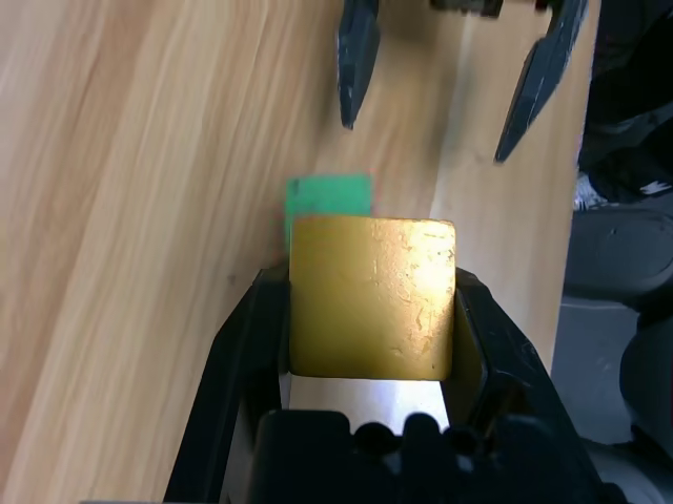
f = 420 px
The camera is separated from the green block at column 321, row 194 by 0.192 m.
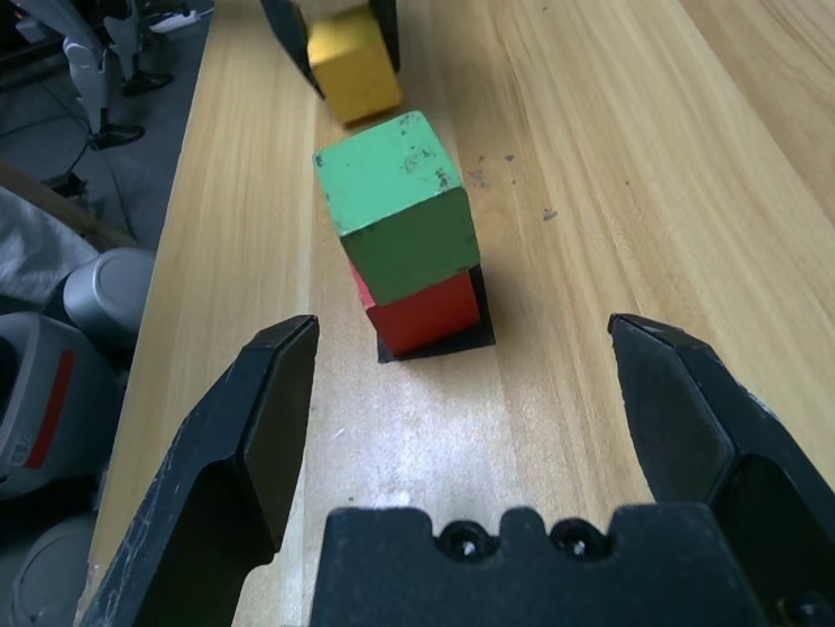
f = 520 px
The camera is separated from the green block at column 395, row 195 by 0.154 m.
